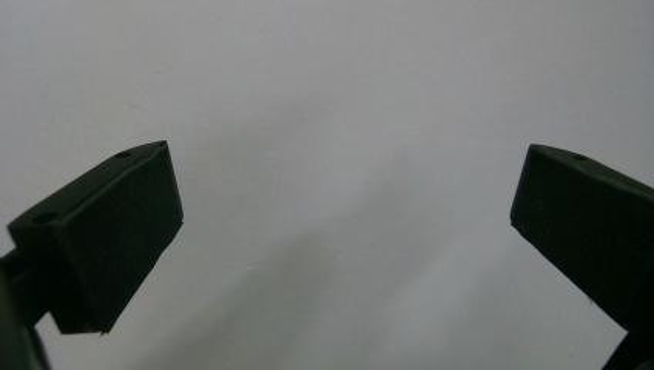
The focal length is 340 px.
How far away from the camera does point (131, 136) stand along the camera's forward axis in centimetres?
17.0

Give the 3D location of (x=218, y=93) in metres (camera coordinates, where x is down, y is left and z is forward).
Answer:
(-0.052, 0.061, 0.187)

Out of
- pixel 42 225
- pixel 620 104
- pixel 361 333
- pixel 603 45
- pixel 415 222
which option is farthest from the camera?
pixel 603 45

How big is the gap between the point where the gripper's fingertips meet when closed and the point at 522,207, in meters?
0.051

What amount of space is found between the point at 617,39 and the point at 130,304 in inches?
13.36

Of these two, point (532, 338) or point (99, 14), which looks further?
point (99, 14)

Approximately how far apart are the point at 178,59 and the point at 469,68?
0.588 ft

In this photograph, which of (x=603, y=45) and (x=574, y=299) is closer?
(x=574, y=299)

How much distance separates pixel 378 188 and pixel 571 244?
9.9 centimetres

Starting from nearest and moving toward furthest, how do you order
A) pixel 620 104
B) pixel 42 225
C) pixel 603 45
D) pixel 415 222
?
pixel 42 225
pixel 415 222
pixel 620 104
pixel 603 45

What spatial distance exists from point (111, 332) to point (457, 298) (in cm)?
14.0

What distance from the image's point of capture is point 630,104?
0.208 meters

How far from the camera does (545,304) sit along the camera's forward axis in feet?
0.475

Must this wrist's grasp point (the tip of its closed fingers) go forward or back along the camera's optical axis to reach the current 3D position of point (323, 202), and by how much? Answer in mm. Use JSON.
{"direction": "forward", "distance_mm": 53}

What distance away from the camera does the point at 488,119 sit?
193 millimetres

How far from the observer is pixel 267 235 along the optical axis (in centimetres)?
15.1

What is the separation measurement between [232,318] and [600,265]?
0.395ft

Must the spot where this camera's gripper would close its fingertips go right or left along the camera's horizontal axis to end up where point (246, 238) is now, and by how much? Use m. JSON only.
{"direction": "left", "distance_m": 0.041}

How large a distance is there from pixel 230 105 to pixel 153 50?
2.55 inches

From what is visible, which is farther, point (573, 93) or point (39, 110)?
point (573, 93)

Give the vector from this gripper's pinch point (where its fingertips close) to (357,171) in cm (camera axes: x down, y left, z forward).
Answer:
(-0.2, -1.0, 6.2)

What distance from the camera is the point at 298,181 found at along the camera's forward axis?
165 mm

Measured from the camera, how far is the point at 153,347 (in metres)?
0.127

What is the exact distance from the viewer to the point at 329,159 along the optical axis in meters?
0.172

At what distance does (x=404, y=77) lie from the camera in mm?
203

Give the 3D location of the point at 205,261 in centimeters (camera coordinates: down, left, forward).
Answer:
(3.3, 5.2, 14.3)

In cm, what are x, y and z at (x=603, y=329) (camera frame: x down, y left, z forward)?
(6.1, -11.8, 14.2)
